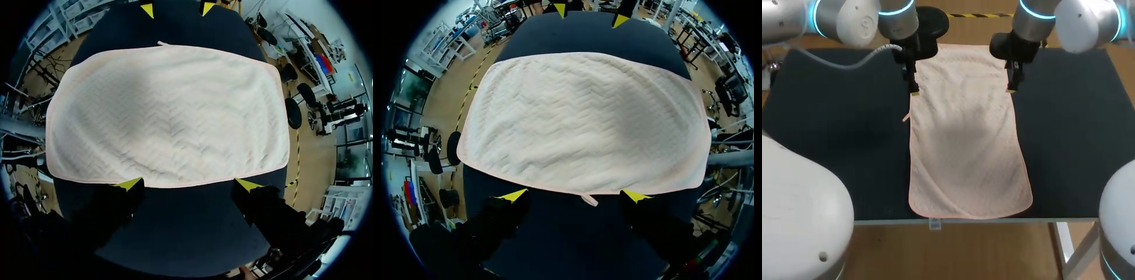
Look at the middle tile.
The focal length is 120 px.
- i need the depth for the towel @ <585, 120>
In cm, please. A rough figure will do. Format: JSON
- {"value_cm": 23}
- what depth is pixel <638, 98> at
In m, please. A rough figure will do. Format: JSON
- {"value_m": 0.22}
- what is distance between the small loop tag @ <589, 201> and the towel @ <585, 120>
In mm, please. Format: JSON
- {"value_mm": 149}
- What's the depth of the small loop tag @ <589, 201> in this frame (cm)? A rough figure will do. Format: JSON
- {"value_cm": 21}
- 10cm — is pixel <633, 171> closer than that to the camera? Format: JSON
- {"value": false}
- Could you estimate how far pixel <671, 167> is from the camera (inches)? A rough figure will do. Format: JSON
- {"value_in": 8}
